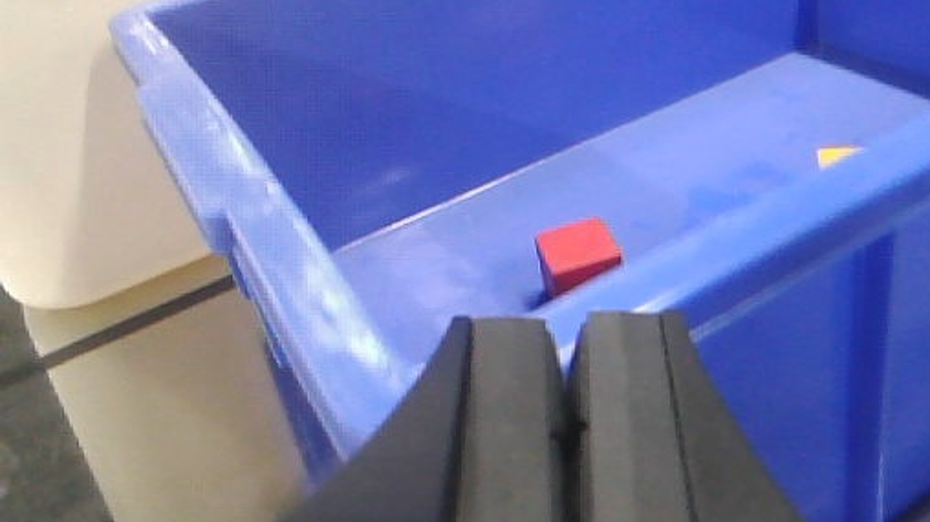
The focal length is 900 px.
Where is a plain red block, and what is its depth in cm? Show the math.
Pixel: (575, 251)
Edge pixels: (543, 267), (610, 234)
Size in pixels = sqrt((610 - 543)**2 + (267 - 234)**2) = 75 px
Physical size ~ 3.7 cm
Depth = focal length * physical size / size in pixels = 900 * 3.7 / 75 = 44.4 cm
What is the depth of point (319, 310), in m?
0.209
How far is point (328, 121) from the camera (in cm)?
49.3
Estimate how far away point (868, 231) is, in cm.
22.0
